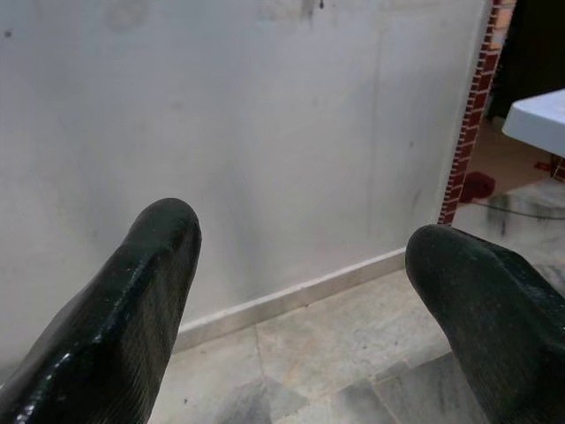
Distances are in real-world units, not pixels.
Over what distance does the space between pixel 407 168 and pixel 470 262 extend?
1015 millimetres

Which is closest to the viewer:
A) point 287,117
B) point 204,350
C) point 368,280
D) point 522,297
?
point 522,297

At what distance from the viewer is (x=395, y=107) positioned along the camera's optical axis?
916 millimetres

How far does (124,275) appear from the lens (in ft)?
0.212

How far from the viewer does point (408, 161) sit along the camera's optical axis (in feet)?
3.356

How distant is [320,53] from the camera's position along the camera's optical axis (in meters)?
0.788

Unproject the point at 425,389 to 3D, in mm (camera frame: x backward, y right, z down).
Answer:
(-894, 354, 454)

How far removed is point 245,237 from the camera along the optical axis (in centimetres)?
90.8

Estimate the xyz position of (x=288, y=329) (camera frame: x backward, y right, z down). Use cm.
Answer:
(-104.5, 1.0, 34.7)

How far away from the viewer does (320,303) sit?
1.119 meters

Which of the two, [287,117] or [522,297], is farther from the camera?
[287,117]

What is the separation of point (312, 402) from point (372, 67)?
32.43 inches

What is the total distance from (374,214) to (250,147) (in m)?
0.455

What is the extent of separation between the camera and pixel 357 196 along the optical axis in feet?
3.282

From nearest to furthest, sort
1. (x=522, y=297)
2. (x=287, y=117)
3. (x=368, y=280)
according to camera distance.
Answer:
1. (x=522, y=297)
2. (x=287, y=117)
3. (x=368, y=280)

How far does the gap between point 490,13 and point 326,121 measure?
0.489 metres

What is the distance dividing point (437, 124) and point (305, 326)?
2.258ft

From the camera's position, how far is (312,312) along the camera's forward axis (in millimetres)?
1091

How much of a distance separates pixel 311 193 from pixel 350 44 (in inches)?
14.28

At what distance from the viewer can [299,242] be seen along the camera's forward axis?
3.257 ft

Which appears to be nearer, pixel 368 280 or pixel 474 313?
pixel 474 313

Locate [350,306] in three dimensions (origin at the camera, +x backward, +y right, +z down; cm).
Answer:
(-110.8, 20.5, 29.7)
